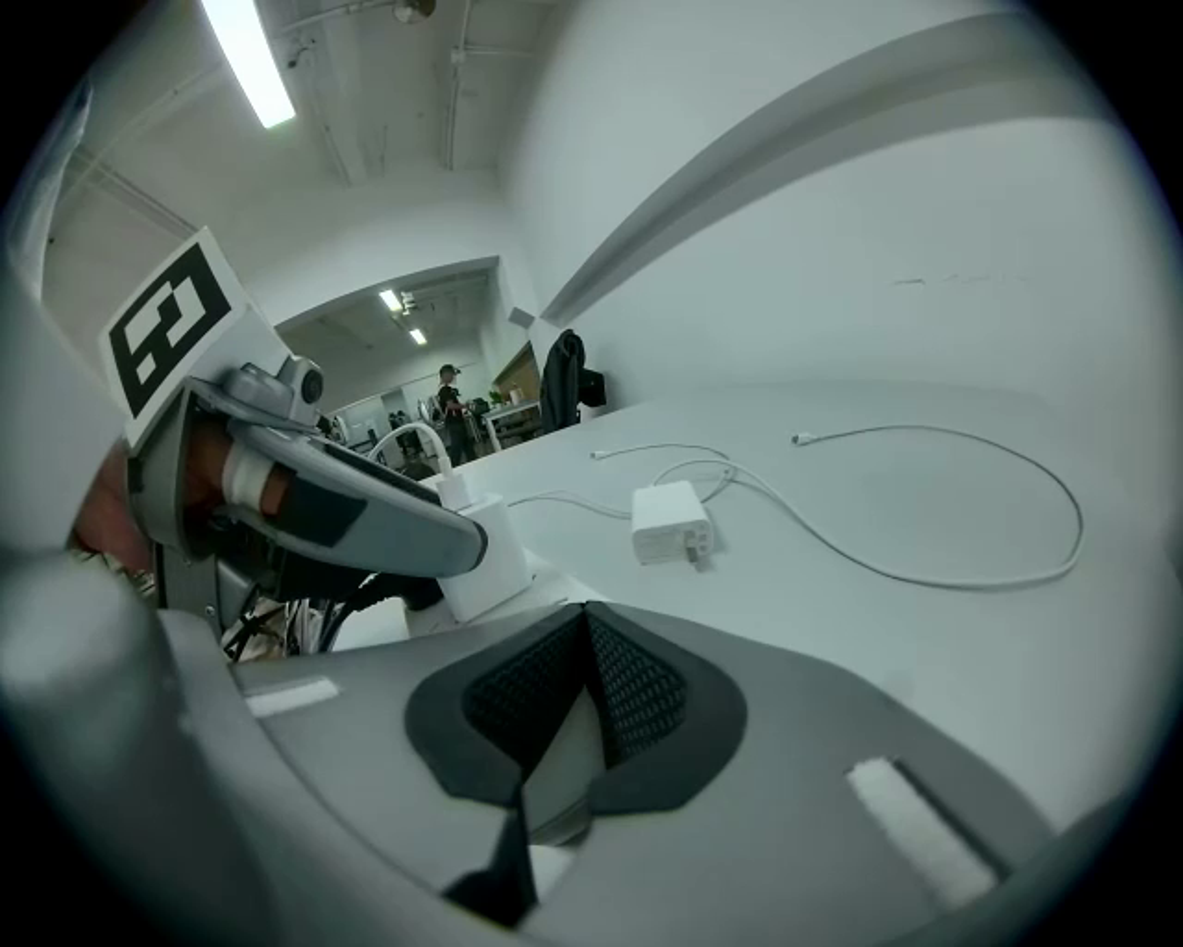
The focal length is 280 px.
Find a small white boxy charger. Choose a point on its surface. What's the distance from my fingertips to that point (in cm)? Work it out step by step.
Where the fingertips would meet: at (575, 597), depth ~ 10.7 cm
Small white boxy charger: at (671, 524), depth ~ 17.1 cm
Ahead = object depth - fingertip depth = 17.1 - 10.7 = 6.4 cm
Right of the fingertips ~ 5.8 cm
Down from the fingertips ~ -1.7 cm
Distance = sqrt(ahead**2 + right**2 + down**2) = sqrt(6.4**2 + 5.8**2 + (-1.7)**2) = 8.8 cm
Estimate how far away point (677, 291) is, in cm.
107.0
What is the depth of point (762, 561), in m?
0.154
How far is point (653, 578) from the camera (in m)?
0.171
